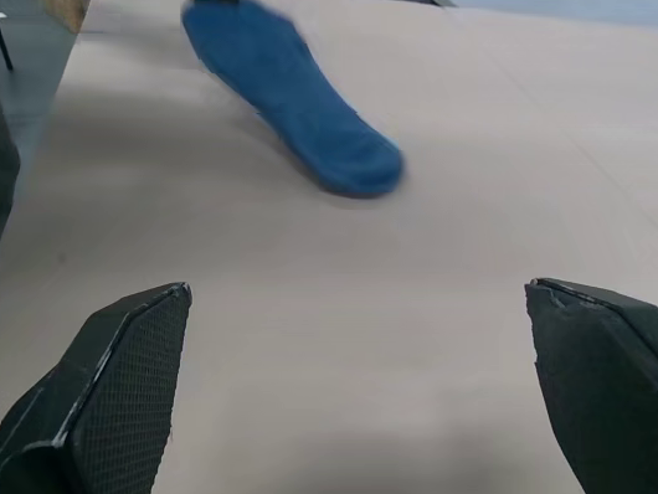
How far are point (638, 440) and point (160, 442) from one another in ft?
0.24

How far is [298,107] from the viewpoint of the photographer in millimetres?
301

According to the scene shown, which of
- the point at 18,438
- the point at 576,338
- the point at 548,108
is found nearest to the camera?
the point at 18,438

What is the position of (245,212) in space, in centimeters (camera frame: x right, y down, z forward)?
(-4.5, -1.8, 26.0)

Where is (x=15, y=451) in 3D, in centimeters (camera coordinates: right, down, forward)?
(-3.6, 2.3, 5.4)

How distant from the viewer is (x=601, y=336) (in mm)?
74

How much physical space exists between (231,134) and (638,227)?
0.873 feet

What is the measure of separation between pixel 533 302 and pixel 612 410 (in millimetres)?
30

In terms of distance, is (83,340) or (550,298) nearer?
(83,340)

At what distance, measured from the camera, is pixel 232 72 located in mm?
290

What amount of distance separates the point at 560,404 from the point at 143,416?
70 millimetres

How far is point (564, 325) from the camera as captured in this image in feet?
0.28

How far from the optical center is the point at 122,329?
2.82 inches

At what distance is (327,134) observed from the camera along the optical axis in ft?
0.99

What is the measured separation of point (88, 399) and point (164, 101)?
311 millimetres

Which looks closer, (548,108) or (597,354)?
(597,354)

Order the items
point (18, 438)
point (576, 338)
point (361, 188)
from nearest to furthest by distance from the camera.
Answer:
1. point (18, 438)
2. point (576, 338)
3. point (361, 188)

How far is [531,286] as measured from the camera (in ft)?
0.33

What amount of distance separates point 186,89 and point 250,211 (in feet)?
0.47

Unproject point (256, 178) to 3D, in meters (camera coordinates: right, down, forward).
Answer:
(-0.042, -0.040, 0.284)

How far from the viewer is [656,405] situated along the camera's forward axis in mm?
64

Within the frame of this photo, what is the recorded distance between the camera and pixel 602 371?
0.07m
